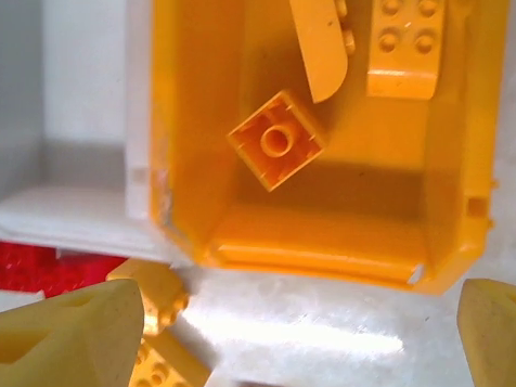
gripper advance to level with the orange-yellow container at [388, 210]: 4.6 in
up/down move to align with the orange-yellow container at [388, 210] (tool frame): 2.3 in down
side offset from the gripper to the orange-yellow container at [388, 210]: 1.9 in to the right
